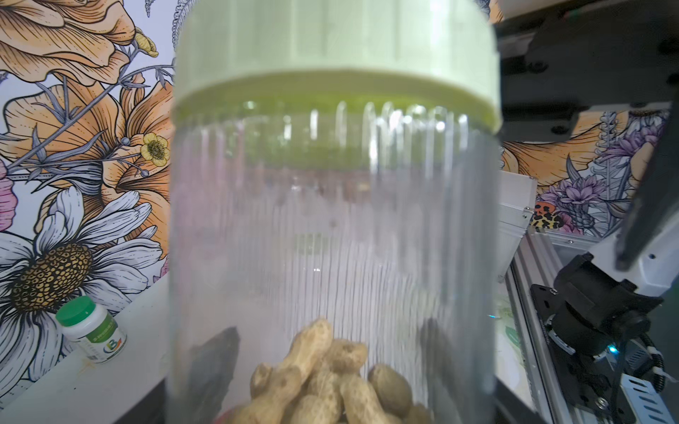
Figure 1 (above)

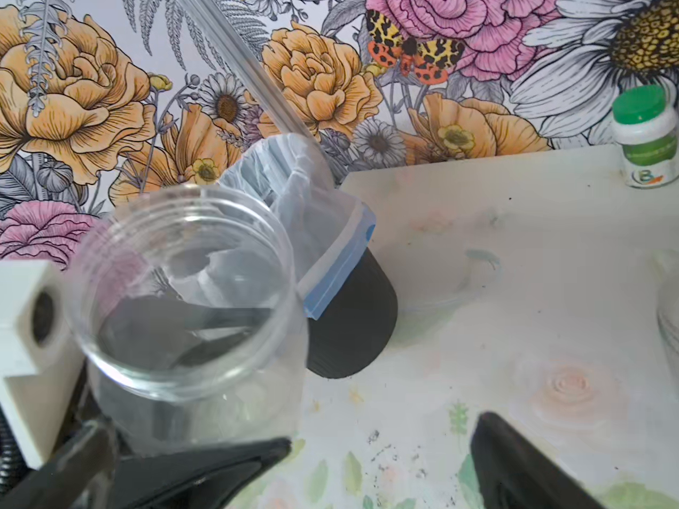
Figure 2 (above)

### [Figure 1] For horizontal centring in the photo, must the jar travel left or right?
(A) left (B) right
B

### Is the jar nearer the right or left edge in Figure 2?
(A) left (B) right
B

